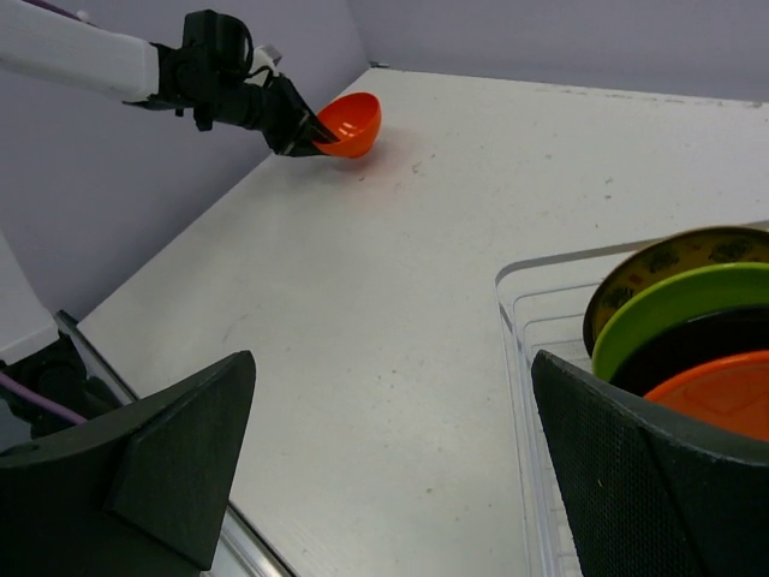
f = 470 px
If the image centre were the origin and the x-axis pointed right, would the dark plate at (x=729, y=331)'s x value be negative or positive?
Positive
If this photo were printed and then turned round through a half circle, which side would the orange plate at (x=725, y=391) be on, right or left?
Left
